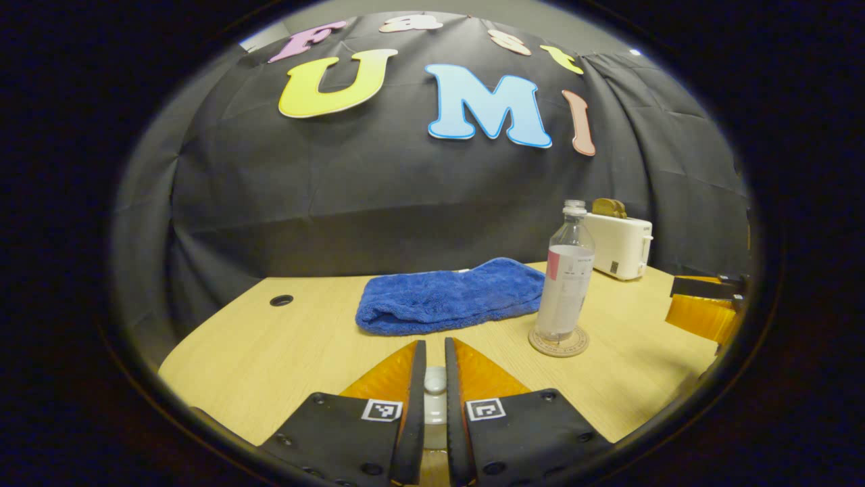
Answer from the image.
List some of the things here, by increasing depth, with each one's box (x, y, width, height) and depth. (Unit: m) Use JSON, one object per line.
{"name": "clear plastic bottle", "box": [535, 200, 60, 142], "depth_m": 0.213}
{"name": "round coaster", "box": [528, 327, 61, 30], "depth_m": 0.236}
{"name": "blue towel", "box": [355, 258, 190, 77], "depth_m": 0.384}
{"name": "colorful letter", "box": [425, 64, 126, 84], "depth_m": 0.477}
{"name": "colorful letter", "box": [562, 90, 34, 66], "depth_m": 0.537}

